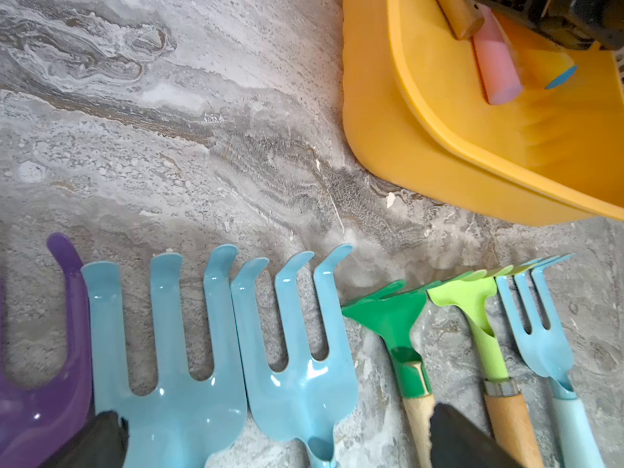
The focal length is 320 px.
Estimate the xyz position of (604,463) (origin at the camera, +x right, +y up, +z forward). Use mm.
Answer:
(233, -173, 284)

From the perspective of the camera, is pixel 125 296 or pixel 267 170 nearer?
pixel 125 296

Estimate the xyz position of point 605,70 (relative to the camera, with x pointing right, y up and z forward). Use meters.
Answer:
(0.242, 0.128, 0.300)

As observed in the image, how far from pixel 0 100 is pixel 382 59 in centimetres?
18.8

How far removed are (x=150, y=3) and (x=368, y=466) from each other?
28.2 cm

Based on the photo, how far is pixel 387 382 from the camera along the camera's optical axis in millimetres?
201

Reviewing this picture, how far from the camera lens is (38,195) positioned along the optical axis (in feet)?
0.43

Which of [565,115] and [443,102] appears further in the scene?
[565,115]

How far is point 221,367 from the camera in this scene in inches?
5.89

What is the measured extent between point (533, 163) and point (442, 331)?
19.5 centimetres

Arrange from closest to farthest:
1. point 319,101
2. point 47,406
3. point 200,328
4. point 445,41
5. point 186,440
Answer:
point 47,406 → point 186,440 → point 200,328 → point 319,101 → point 445,41

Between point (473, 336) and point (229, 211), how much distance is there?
194 mm

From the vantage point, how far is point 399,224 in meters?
0.24

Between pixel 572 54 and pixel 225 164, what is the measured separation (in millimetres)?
335

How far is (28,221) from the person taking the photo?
0.13 metres

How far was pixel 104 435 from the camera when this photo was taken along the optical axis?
0.257 feet

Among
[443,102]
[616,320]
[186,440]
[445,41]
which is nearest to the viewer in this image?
[186,440]

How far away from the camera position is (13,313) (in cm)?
11.9

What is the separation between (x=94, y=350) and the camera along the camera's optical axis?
0.13m

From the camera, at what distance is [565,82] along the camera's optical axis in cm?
32.1

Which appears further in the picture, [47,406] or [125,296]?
[125,296]

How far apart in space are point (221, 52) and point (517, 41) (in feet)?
0.94

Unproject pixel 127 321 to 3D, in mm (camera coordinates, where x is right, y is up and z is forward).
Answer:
(-86, -38, 139)
